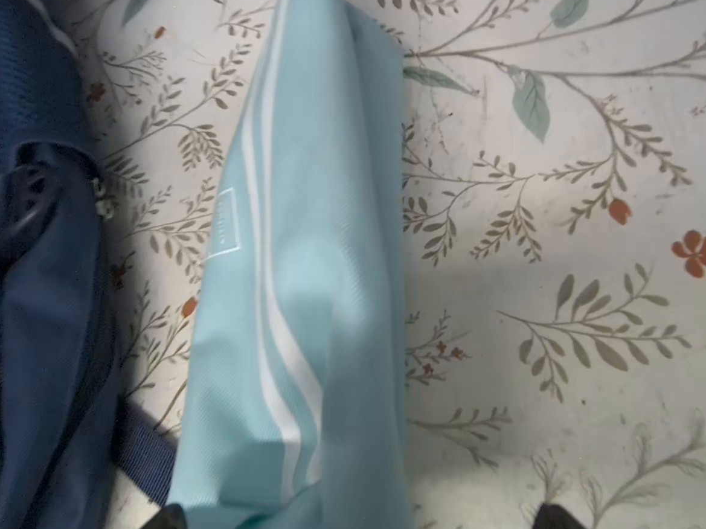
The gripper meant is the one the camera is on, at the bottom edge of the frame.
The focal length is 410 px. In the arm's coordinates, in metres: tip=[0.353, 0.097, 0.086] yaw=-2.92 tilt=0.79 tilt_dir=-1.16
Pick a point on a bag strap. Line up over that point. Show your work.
Bag strap: at (141, 449)
Going straight down, the gripper lands at: (395, 486)
Error right in the picture ≈ -0.115 m
Error up in the picture ≈ 0.014 m
Picture right, in the arm's axes = (cos(yaw), sin(yaw)) = (cos(-2.92), sin(-2.92)) = (-0.976, -0.220)
Picture up, in the arm's axes = (-sin(yaw), cos(yaw)) = (0.220, -0.976)
Move = error right * picture right + error up * picture up = -0.115 * (-0.976, -0.220) + 0.014 * (0.220, -0.976) = (0.115, 0.012) m
New position = tip + move = (0.353, 0.097) + (0.115, 0.012) = (0.468, 0.109) m
Distance to move = sqrt(0.115^2 + 0.012^2) = 0.116 m
Lined up already (within 0.02 m)? 0.116 >= 0.02, so no
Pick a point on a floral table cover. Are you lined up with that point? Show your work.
Floral table cover: at (680, 190)
Going straight down, the gripper lands at: (395, 486)
Error right in the picture ≈ 0.121 m
Error up in the picture ≈ 0.106 m
Picture right, in the arm's axes = (cos(yaw), sin(yaw)) = (cos(-2.92), sin(-2.92)) = (-0.976, -0.220)
Picture up, in the arm's axes = (-sin(yaw), cos(yaw)) = (0.220, -0.976)
Move = error right * picture right + error up * picture up = 0.121 * (-0.976, -0.220) + 0.106 * (0.220, -0.976) = (-0.095, -0.130) m
New position = tip + move = (0.353, 0.097) + (-0.095, -0.130) = (0.258, -0.033) m
Distance to move = sqrt((-0.095)^2 + (-0.130)^2) = 0.161 m
Lined up (within 0.02 m)? 0.161 >= 0.02, so no
